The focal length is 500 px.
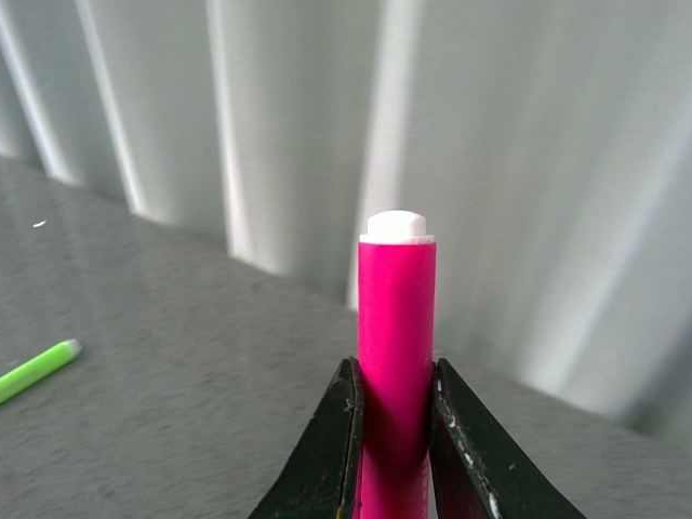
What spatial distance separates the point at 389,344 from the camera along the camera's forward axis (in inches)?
3.46

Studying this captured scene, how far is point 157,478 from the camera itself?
294 millimetres

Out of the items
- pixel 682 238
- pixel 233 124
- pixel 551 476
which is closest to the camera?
pixel 682 238

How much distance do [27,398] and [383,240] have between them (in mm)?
359

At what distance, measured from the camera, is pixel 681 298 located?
318 mm

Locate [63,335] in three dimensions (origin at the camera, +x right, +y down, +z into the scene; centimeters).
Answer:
(-23.3, 6.3, 39.7)

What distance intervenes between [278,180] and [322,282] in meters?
0.11

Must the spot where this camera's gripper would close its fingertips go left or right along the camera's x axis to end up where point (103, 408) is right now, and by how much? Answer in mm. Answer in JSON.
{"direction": "left", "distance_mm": 176}

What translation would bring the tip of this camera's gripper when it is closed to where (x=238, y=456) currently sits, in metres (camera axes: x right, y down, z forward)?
(-0.075, 0.102, 0.210)

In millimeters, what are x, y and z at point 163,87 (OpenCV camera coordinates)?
(-175, -166, 470)

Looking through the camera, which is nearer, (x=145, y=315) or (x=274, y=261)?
(x=145, y=315)

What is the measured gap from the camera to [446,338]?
429mm

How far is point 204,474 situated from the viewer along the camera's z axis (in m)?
0.30

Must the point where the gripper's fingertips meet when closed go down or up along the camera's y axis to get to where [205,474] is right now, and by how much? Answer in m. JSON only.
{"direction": "down", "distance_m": 0.108}

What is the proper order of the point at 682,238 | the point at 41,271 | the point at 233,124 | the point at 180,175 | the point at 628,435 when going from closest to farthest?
the point at 682,238 < the point at 628,435 < the point at 233,124 < the point at 41,271 < the point at 180,175

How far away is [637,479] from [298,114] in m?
0.36

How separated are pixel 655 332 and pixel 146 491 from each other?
34.7 cm

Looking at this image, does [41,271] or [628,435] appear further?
[41,271]

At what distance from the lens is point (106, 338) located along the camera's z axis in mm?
398

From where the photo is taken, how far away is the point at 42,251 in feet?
1.64

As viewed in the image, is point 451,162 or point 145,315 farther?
point 145,315

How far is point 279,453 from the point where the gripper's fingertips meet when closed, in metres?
0.24

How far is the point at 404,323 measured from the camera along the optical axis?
0.09 meters

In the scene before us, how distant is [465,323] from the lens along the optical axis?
0.44m

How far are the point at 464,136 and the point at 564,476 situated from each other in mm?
232

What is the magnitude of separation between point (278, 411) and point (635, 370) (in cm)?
26.3

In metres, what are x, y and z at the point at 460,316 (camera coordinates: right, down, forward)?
(0.102, 0.051, 0.442)
